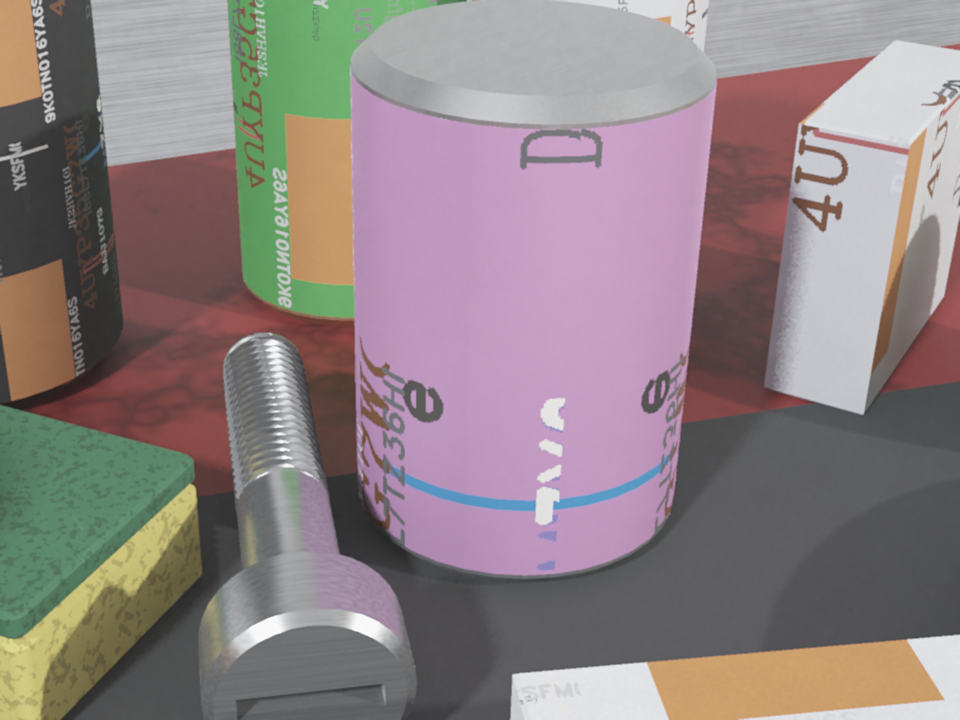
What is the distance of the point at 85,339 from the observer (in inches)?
15.24

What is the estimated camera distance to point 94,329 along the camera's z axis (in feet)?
1.279

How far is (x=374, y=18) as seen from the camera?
0.383m

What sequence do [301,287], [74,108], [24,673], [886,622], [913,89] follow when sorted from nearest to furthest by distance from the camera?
[24,673] < [886,622] < [74,108] < [913,89] < [301,287]

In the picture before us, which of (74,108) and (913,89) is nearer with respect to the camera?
(74,108)

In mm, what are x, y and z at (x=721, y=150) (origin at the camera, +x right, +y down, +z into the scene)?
(91, -79, 563)

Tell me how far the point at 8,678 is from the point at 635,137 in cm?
15.1

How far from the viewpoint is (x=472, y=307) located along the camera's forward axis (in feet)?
0.950

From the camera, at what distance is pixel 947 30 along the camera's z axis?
3.107 ft

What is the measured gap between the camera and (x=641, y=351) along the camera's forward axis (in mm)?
301

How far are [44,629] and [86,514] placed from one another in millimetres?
27

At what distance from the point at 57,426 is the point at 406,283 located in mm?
83

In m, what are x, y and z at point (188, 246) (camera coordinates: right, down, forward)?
(-0.093, -0.036, 0.475)

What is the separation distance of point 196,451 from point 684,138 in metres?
0.152

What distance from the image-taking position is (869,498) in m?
0.357

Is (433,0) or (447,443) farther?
(433,0)

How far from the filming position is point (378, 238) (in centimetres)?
29.8
